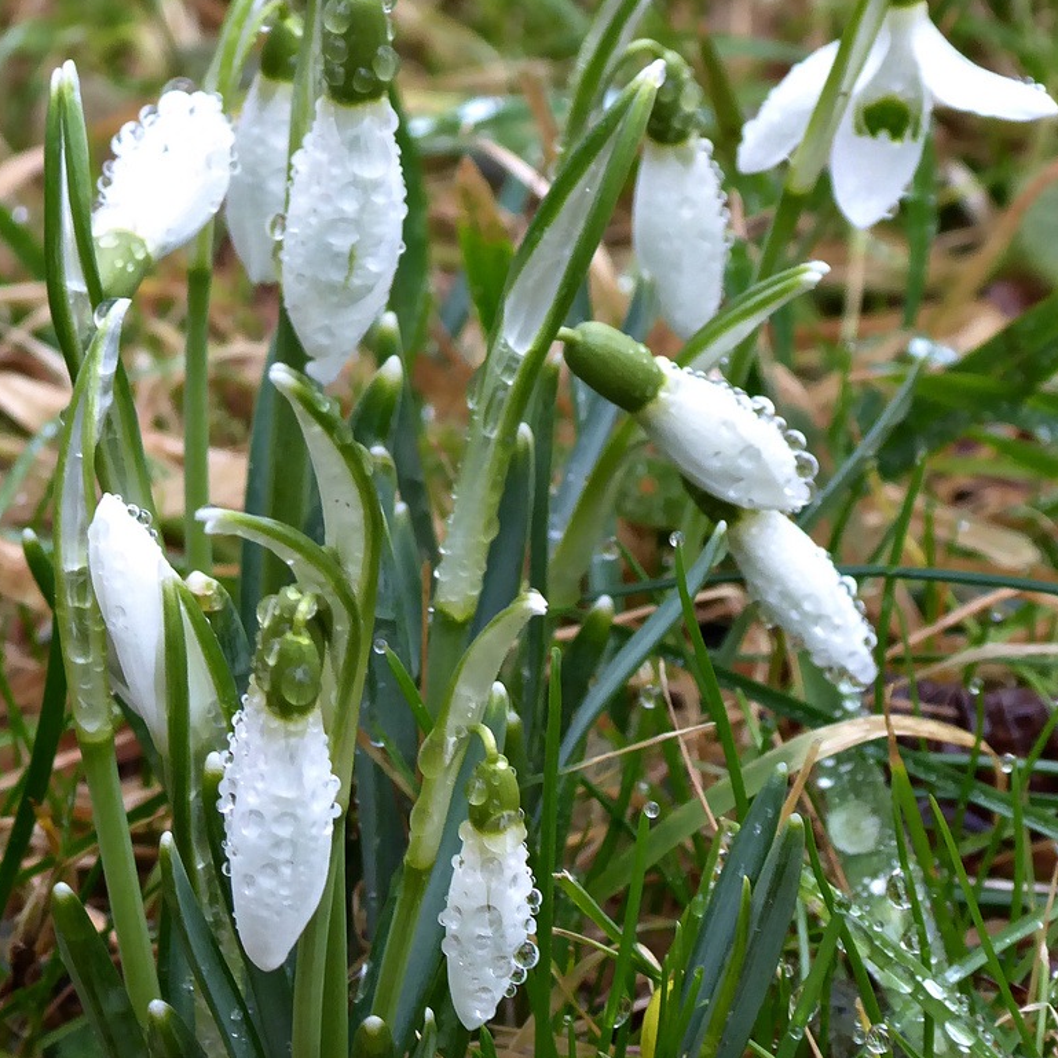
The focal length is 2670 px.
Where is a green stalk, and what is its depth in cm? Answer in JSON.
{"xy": [119, 870], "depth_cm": 18.8}
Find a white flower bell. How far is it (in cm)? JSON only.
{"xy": [346, 182], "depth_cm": 17.6}
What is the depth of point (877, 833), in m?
0.224
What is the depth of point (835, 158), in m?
0.214
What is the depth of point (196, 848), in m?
0.188
